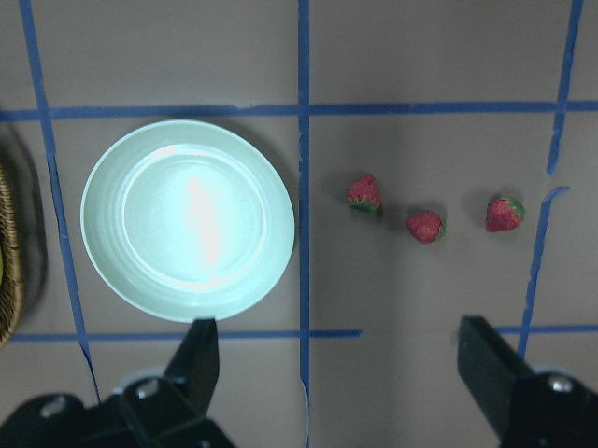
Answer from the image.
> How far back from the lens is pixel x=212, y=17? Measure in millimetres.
376 millimetres
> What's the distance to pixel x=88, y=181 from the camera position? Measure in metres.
0.396 metres
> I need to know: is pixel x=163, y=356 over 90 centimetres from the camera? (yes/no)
no
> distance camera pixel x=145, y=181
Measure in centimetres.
41.1 centimetres
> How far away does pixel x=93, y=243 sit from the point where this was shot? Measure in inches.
16.4 inches
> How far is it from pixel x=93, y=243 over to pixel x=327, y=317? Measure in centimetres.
24.4 centimetres
